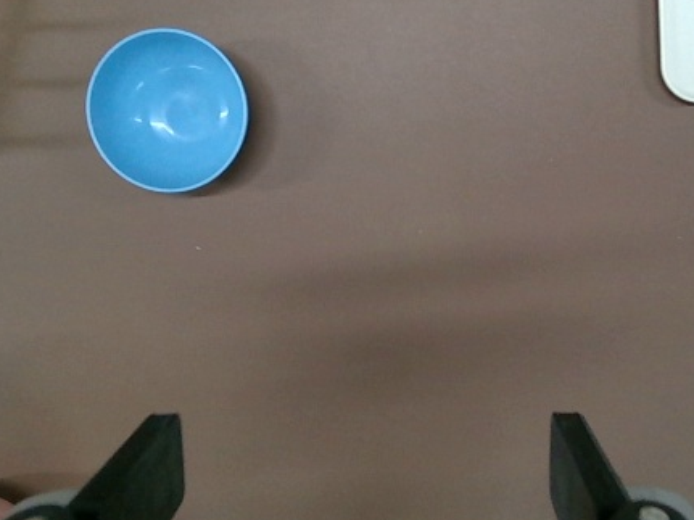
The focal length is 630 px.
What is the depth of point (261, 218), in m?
0.568
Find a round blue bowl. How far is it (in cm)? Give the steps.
Pixel: (165, 111)
Edges: (167, 29), (167, 192)
Size in the image = 192 - 29 = 163 px
Real size ≈ 13.5 cm
Depth = focal length * real size / size in the image = 630 * 13.5 / 163 = 52.2 cm
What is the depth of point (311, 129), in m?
0.559
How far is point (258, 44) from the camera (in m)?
0.552
